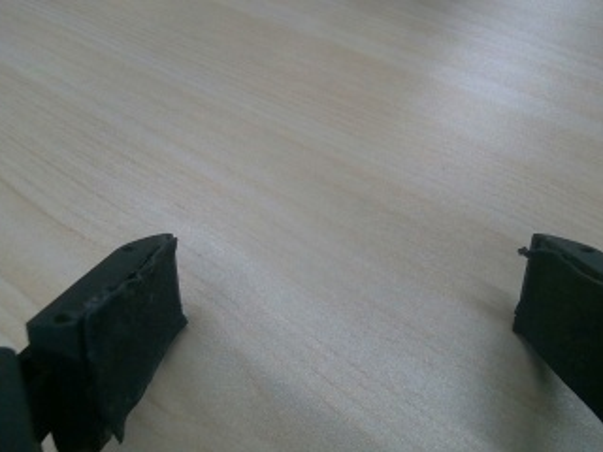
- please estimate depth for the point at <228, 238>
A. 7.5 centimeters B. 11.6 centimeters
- B. 11.6 centimeters
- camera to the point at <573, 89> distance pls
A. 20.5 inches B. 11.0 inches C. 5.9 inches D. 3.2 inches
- C. 5.9 inches
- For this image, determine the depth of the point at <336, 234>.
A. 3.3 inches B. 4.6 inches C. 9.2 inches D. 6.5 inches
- B. 4.6 inches
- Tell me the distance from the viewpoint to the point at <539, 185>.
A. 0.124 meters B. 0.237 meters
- A. 0.124 meters
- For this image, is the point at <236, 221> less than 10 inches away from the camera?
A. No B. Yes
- B. Yes
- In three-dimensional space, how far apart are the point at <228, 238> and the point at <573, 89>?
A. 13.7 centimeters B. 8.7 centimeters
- A. 13.7 centimeters
